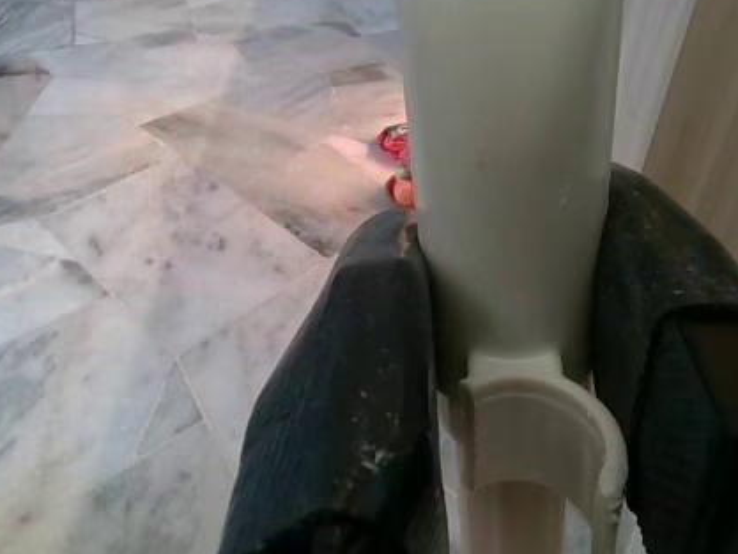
- closer to camera: the point seen at (510,98) or the surface at (192,330)?
- The point seen at (510,98).
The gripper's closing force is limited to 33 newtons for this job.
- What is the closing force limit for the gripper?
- 33 newtons.
- Report the depth value at the surface at (218,376).
- Roughly 42.1 inches.
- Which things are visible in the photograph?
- Gripper fingers, a pale cylindrical object, stone flooring, and small red and orange items.
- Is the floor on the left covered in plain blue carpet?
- No, it has a marble-like stone surface.
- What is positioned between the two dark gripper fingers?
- A pale, off-white cylindrical object.
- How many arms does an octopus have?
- An octopus has eight arms.
- Could you check which is nearer to the camera, the surface at (528,184) or the surface at (144,321)?
- The surface at (528,184).
